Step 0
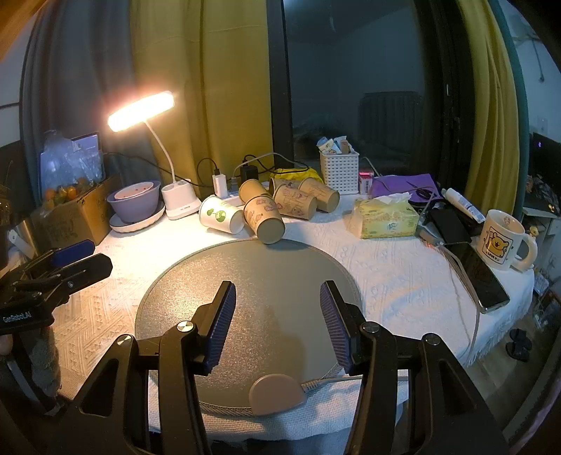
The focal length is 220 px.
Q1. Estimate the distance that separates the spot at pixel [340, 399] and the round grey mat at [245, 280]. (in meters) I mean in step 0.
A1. 0.212 meters

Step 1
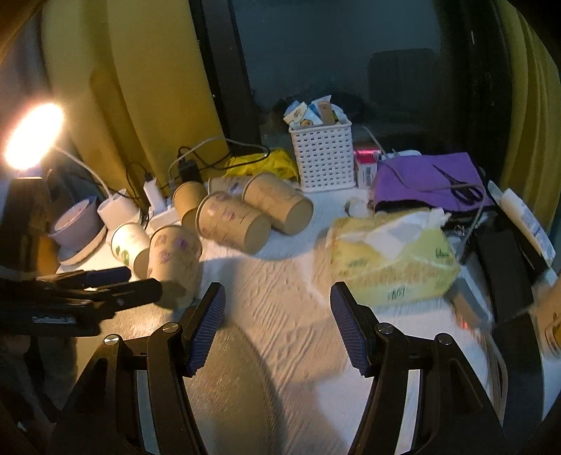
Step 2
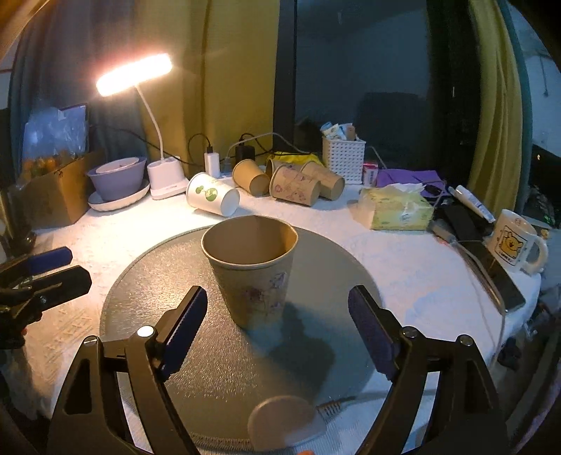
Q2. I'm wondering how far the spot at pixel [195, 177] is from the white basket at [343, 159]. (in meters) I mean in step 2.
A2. 0.354 meters

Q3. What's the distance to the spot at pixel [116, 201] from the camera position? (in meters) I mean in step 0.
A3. 0.426 meters

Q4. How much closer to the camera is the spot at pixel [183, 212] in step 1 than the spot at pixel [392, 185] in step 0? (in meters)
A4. 0.208 meters

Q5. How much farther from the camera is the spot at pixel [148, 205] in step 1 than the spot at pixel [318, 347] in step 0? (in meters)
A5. 0.231 meters

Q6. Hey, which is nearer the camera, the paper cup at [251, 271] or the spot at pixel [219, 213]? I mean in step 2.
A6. The paper cup at [251, 271]

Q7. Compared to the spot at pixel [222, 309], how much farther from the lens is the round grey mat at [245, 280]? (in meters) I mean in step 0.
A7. 0.220 meters

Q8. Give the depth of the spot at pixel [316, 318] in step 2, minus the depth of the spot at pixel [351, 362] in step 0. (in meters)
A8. 0.127 meters

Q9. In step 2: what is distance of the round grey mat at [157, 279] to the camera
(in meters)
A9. 0.230 meters

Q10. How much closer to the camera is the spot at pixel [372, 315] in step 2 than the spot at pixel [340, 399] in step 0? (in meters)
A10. 0.066 meters

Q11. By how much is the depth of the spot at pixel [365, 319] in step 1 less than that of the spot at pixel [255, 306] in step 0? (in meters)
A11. 0.186 meters

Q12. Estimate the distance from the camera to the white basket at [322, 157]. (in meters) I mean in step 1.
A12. 0.334 meters

